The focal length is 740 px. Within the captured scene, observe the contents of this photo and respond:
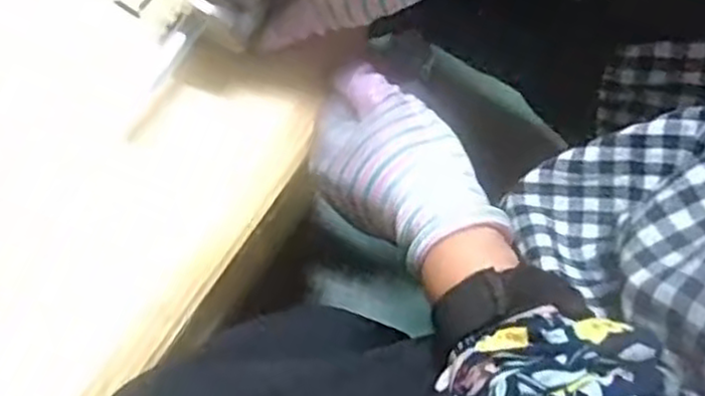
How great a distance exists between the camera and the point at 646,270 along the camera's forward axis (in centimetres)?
35.9

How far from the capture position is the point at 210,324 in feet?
1.92

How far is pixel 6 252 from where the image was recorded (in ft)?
1.25

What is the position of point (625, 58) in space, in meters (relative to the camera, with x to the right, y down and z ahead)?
(0.151, -0.079, 0.432)

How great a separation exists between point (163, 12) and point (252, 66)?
2.61 inches

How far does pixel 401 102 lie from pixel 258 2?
0.09 meters

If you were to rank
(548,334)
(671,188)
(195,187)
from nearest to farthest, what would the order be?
(548,334)
(671,188)
(195,187)

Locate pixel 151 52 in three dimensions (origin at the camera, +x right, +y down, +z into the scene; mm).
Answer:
(-117, -85, 414)

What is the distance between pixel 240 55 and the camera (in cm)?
40.8

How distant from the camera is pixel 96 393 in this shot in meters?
0.37

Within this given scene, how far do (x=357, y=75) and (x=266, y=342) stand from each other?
0.901 feet

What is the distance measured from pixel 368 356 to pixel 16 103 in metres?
0.34

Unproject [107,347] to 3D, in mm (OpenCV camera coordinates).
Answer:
(-128, 78, 378)

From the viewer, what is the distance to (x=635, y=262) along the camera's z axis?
364 millimetres

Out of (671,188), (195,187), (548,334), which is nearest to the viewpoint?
(548,334)

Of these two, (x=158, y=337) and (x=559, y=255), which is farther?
(x=559, y=255)

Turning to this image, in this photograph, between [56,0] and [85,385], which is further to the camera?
[56,0]

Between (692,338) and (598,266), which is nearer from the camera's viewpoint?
(692,338)

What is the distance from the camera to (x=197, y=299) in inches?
15.53

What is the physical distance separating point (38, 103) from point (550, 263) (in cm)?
29.6

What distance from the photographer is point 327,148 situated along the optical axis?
38.8 cm

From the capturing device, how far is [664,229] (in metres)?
0.37

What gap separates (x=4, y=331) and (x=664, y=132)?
14.17 inches
